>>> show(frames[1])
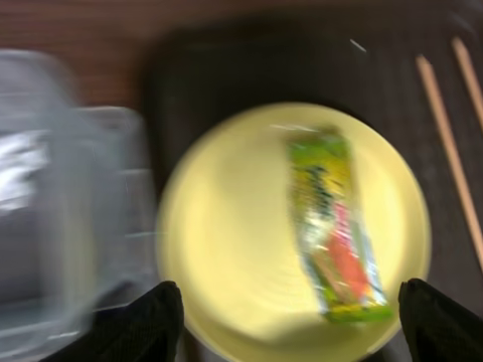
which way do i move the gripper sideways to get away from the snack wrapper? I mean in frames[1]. left
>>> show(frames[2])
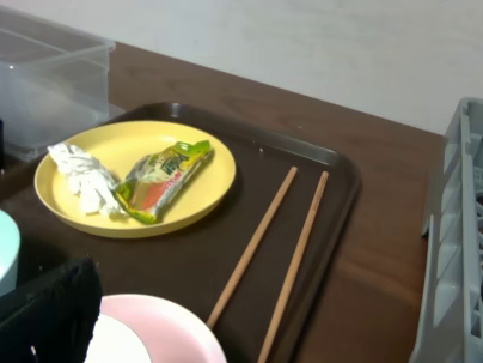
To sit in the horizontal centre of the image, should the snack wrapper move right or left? right
